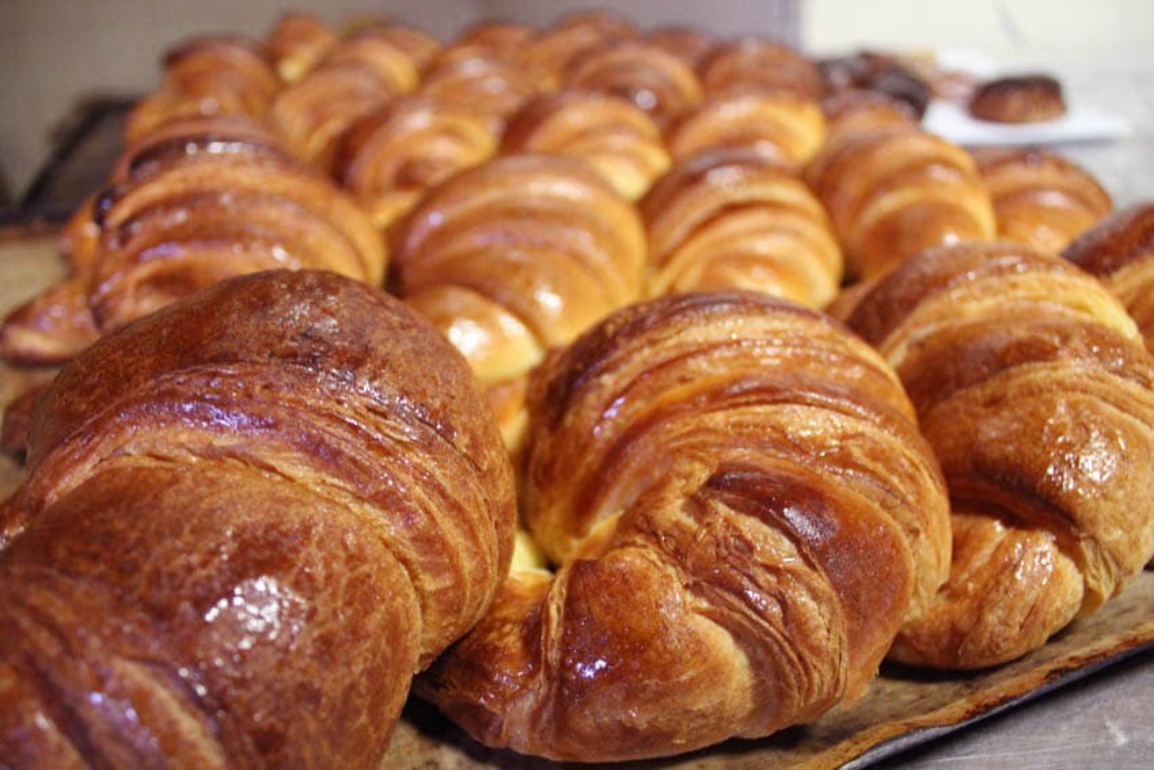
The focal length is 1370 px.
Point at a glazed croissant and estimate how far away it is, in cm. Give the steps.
Pixel: (520, 261)
Edges: (422, 313), (629, 204)
Size in the image = sqrt((629 - 422)^2 + (313 - 204)^2) = 234 px
Real size: about 7.9 cm
Depth = focal length * real size / size in the image = 1370 * 7.9 / 234 = 46.3 cm
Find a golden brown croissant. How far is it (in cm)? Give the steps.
Pixel: (703, 534)
Edges: (504, 742), (875, 355)
Size in the image = sqrt((875 - 504)^2 + (742 - 355)^2) = 536 px
Real size: about 13.1 cm
Depth = focal length * real size / size in the image = 1370 * 13.1 / 536 = 33.5 cm
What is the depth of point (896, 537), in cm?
33.6
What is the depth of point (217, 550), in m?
0.287
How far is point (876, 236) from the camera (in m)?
0.495
